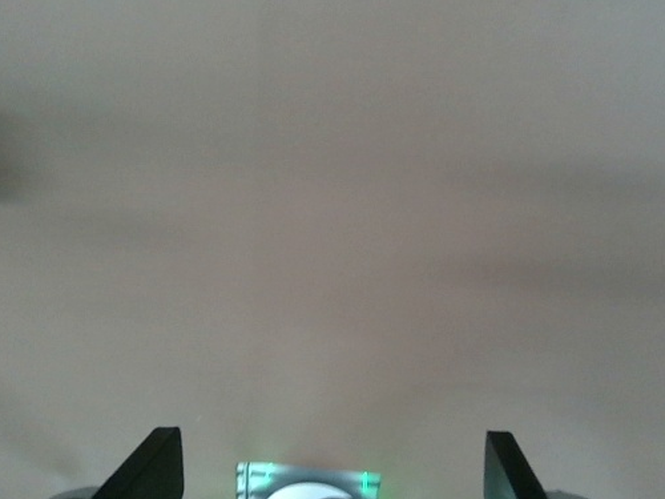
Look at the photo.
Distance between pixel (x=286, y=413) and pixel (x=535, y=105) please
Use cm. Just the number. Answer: 46.1
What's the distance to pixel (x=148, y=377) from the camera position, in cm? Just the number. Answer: 64.6
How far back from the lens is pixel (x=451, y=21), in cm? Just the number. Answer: 45.9
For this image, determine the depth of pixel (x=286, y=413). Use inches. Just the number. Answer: 25.7
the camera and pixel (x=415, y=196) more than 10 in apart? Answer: Yes.
